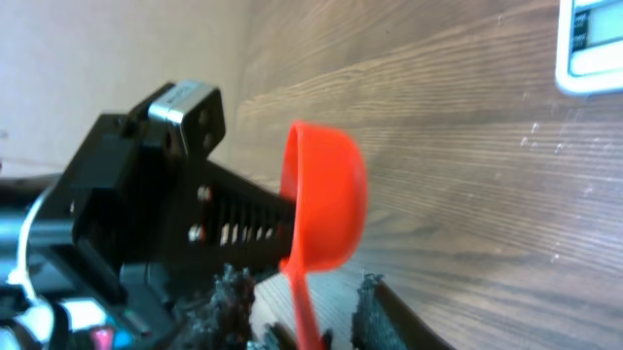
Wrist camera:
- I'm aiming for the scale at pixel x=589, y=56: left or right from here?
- right
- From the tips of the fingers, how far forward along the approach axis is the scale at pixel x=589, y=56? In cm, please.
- 10.6 cm
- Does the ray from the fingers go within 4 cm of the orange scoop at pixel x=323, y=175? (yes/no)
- yes
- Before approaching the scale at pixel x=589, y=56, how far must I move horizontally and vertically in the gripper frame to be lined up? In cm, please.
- right by 14.8 cm, up by 5.8 cm
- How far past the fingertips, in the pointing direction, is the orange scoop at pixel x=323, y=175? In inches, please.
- 1.4 in
